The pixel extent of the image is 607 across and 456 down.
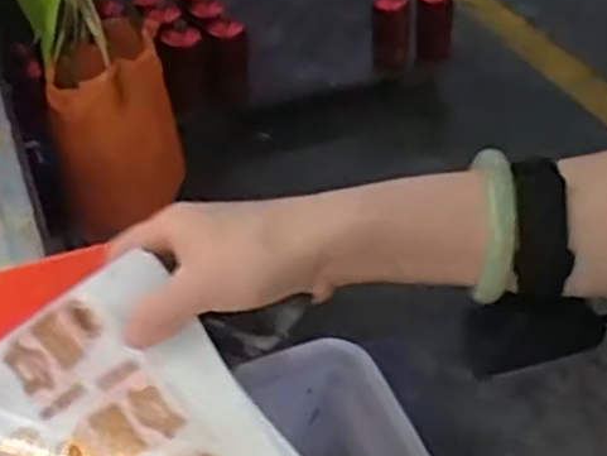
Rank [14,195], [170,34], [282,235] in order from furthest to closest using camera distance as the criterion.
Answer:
1. [170,34]
2. [14,195]
3. [282,235]

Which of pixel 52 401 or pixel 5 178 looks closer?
pixel 52 401

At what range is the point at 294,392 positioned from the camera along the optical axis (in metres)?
1.174

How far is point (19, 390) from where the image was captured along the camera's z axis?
0.506 metres

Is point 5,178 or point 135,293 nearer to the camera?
point 135,293

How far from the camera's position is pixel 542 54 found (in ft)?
7.574

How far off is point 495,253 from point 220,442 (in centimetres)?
17.4

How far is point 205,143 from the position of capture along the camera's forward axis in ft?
6.112

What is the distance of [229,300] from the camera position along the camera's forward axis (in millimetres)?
414

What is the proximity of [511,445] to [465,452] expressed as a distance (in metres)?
0.073

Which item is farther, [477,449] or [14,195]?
[477,449]

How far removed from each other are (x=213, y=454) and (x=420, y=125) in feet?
5.381

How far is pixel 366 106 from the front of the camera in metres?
1.988

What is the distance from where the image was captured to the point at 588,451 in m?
1.192

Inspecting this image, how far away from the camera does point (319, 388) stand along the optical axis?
1.167 m

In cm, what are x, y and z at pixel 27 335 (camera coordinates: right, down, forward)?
(-15.4, 6.0, 48.9)

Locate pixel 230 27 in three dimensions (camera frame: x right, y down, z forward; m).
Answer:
(-0.158, -0.435, 1.871)

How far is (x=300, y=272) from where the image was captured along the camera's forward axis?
0.412m

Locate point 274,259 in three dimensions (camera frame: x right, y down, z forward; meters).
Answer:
(-0.014, 0.015, 0.407)

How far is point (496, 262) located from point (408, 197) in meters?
0.053

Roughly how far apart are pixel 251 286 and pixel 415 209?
0.283 feet

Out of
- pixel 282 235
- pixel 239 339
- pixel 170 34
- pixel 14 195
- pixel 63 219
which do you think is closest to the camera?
pixel 282 235

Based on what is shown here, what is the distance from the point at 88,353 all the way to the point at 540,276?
0.241 m
